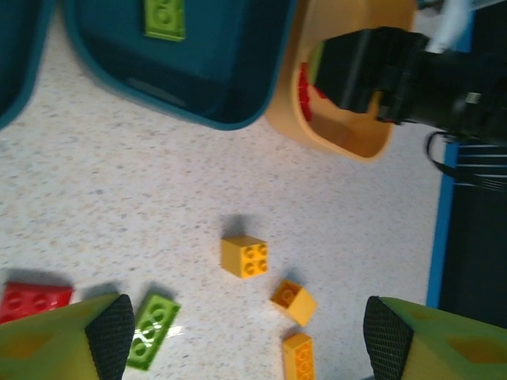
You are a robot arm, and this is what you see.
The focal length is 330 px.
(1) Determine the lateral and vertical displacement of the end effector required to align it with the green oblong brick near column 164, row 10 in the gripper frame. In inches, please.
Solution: 3 in left, 3 in up
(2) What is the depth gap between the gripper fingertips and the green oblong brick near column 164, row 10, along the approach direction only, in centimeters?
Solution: About 25 cm
